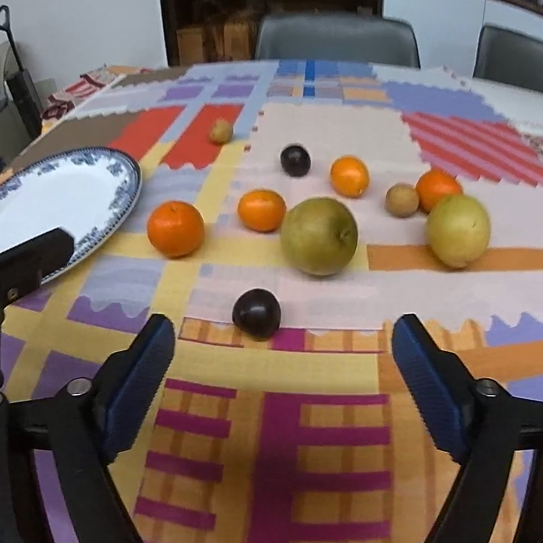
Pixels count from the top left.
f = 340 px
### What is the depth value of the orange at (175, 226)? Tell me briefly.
Roughly 21.4 cm.

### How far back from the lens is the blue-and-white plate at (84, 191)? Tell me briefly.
29.4 cm or so.

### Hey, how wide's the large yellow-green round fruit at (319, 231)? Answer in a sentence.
It's about 4.7 cm across.

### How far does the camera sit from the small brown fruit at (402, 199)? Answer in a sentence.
The camera is 25.0 cm from the small brown fruit at (402, 199).

